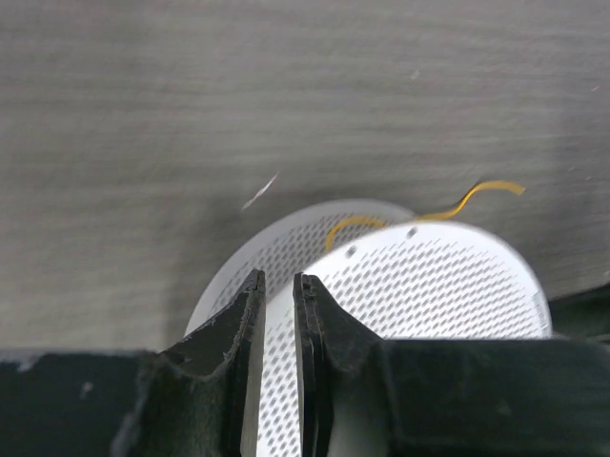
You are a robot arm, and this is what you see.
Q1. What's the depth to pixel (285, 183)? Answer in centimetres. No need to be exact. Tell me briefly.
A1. The z-distance from the camera to pixel (285, 183) is 22 cm.

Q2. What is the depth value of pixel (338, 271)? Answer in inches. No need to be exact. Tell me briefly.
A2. Pixel (338, 271) is at a depth of 7 in.

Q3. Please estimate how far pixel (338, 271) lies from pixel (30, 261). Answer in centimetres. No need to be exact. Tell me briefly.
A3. The straight-line distance between pixel (338, 271) and pixel (30, 261) is 14 cm.

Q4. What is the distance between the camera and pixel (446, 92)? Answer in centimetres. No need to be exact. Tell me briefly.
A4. Pixel (446, 92) lies at roughly 25 cm from the camera.

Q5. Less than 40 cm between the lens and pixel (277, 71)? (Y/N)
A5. Y

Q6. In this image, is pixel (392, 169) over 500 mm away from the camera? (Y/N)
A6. N

